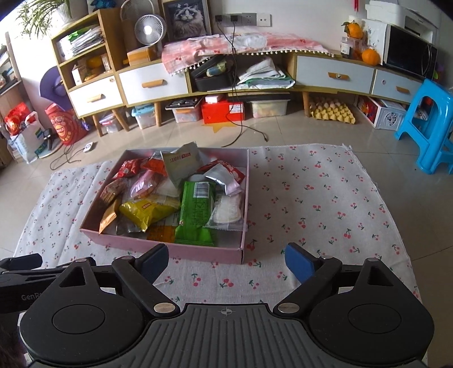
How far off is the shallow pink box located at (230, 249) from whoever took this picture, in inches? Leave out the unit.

9.5

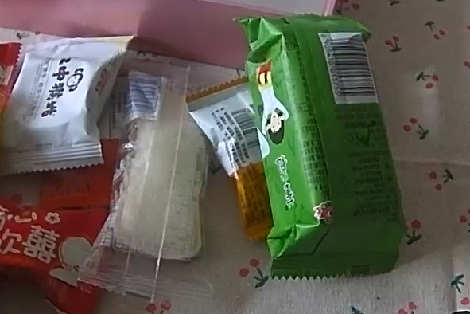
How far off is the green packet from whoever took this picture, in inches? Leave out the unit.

8.7

